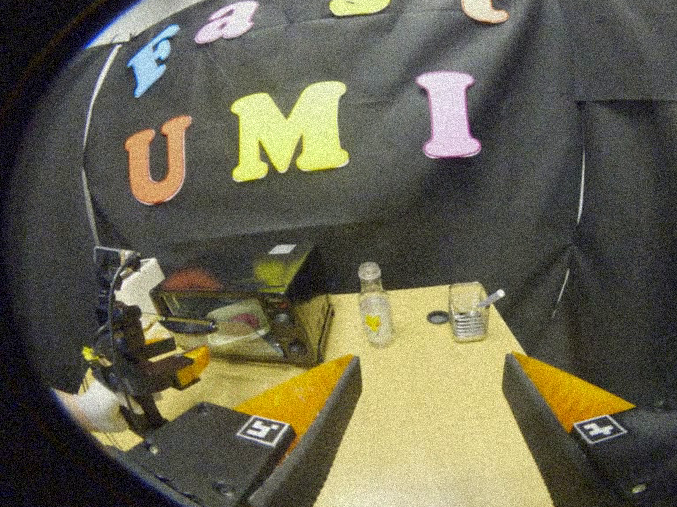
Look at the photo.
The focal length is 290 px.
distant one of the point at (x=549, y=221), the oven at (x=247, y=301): the point at (x=549, y=221)
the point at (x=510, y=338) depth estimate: 0.46 metres
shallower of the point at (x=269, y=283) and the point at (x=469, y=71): the point at (x=269, y=283)
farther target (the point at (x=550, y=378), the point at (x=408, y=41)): the point at (x=408, y=41)
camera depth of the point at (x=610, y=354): 0.51 metres
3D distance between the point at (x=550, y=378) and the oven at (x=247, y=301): 0.46 metres
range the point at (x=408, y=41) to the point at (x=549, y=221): 0.79 metres
